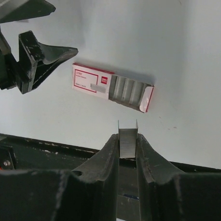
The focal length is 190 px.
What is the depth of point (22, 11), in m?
0.209
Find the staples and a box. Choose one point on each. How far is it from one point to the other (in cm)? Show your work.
Staples: at (128, 135), depth: about 14.3 cm
Box: at (112, 87), depth: about 27.3 cm
Difference across the image: about 6.2 cm
Depth difference = 27.3 - 14.3 = 13.0 cm
Total distance = sqrt(difference across the image^2 + depth difference^2) = sqrt(6.2^2 + 13.0^2) = 14.4 cm
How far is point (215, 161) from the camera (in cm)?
25.6
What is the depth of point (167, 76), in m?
0.243
